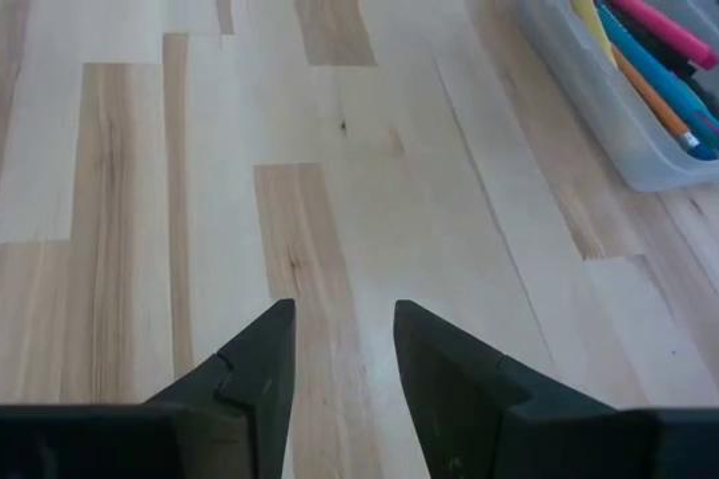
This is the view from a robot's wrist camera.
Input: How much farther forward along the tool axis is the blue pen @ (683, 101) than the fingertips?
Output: about 206mm
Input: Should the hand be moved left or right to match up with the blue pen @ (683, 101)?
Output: right
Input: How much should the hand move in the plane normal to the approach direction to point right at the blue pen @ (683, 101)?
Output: 241mm right, 43mm up
